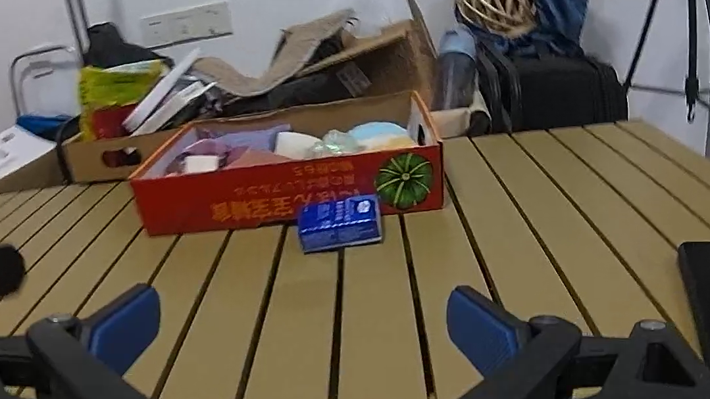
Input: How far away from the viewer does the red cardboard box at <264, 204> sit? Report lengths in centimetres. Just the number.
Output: 49.9
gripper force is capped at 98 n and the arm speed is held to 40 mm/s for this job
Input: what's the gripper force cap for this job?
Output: 98 n
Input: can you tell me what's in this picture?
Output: a gripper's two jaws reach over a slatted tan table with a small packet and an open box of assorted things on it, and there's clutter piled up behind.
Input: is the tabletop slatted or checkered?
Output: slatted
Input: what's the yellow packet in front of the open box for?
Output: that packet is blue, not yellow, and i can't tell what it's for
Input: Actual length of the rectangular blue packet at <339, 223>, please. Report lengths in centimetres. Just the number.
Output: 7.6
